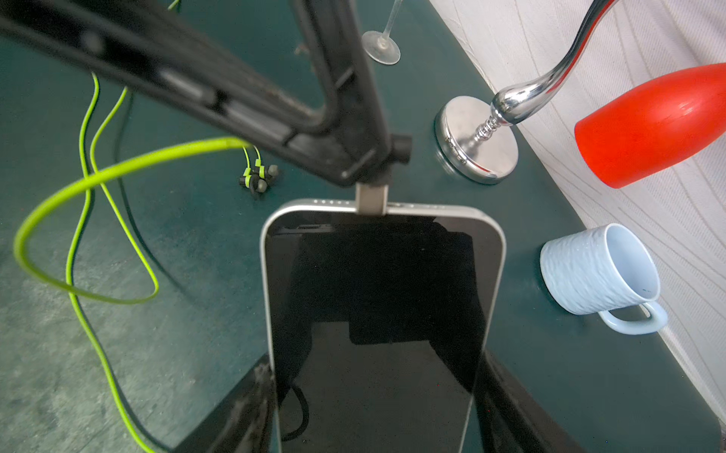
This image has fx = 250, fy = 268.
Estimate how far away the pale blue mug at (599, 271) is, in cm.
32.2
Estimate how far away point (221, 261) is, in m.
0.233
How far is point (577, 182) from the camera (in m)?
0.471
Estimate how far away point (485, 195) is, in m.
0.403
